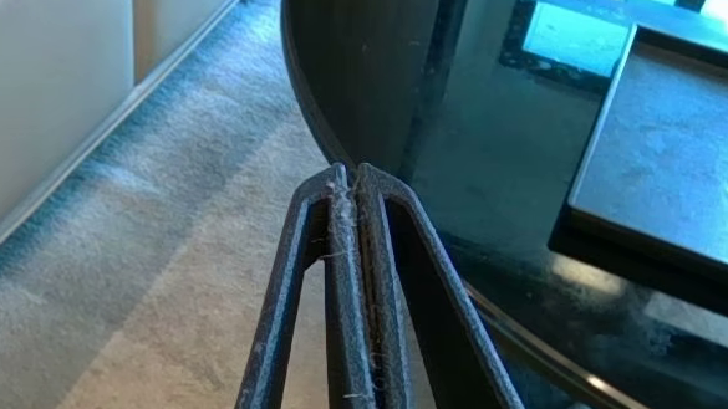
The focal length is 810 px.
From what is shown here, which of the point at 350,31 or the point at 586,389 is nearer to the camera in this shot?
the point at 586,389

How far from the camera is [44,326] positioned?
3.148 ft

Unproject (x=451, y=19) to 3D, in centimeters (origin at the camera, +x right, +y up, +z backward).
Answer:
(7.2, 15.7, -71.6)

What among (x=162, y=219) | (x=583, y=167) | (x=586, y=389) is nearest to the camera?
(x=586, y=389)

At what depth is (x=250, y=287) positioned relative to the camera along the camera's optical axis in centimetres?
103.8

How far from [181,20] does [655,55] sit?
66.0 cm

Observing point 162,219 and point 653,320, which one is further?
point 162,219

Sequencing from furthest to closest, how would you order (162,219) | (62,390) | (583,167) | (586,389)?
(162,219), (62,390), (583,167), (586,389)

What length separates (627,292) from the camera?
0.517m

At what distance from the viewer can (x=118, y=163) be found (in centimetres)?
117.6

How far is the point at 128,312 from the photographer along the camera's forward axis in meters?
0.992

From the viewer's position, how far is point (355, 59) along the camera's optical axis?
65.9 cm

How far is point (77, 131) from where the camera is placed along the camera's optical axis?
3.224ft

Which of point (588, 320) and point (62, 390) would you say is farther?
point (62, 390)

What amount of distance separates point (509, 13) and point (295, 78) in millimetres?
219

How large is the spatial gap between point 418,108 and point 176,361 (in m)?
0.494

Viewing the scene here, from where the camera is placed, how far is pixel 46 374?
0.911 metres

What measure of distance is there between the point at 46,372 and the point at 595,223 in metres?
0.668

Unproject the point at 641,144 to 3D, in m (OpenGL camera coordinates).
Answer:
(0.196, 0.041, -0.608)

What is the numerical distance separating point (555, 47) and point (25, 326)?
68.4 centimetres

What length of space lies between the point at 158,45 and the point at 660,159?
0.715m

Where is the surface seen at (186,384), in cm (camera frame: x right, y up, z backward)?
(-20.9, -21.2, -93.0)

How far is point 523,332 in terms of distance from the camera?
0.484 m
